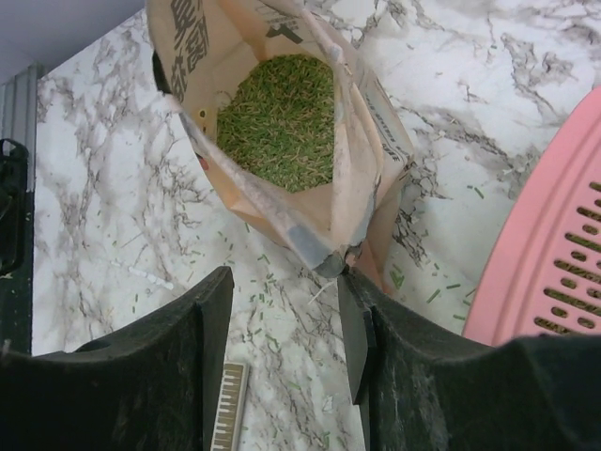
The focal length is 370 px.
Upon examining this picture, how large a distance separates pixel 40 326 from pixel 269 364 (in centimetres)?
26.6

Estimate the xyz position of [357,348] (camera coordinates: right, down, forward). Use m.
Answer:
(0.016, 0.034, 0.105)

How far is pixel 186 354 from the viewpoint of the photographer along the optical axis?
85 millimetres

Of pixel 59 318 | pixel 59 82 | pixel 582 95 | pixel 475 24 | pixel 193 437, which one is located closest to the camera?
pixel 193 437

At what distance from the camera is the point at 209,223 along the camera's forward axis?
35.2 cm

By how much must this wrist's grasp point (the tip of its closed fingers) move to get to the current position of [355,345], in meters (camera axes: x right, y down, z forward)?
(0.023, 0.017, -0.040)

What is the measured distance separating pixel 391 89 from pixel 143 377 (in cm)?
33.3

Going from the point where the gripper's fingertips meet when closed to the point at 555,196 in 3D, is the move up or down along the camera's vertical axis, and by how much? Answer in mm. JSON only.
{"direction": "up", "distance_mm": 32}

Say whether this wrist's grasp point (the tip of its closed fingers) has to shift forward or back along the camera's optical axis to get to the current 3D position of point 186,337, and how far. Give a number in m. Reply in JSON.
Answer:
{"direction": "back", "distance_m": 0.064}

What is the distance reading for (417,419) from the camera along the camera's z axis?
0.202 feet

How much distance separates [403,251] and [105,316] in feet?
0.932

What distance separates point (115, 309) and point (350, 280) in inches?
12.06

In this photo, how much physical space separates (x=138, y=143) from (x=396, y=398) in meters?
0.447

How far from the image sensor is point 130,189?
411 millimetres

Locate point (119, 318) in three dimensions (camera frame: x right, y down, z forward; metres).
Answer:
(-0.172, 0.086, 0.347)

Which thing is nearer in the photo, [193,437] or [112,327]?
[193,437]

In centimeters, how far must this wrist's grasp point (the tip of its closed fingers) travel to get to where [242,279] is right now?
17.4

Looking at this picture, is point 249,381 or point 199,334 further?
point 249,381

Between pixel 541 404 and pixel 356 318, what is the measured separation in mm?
74

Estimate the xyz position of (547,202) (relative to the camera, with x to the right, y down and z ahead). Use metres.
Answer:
(0.114, -0.012, 0.171)

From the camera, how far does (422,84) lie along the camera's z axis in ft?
1.075

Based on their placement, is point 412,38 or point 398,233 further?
point 412,38

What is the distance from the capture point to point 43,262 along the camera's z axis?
0.416 metres

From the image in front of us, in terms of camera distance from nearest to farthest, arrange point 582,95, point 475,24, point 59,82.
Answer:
point 582,95 → point 475,24 → point 59,82

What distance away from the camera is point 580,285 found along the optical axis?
149 millimetres

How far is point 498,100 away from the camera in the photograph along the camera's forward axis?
29.6 cm

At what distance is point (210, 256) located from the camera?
33.7cm
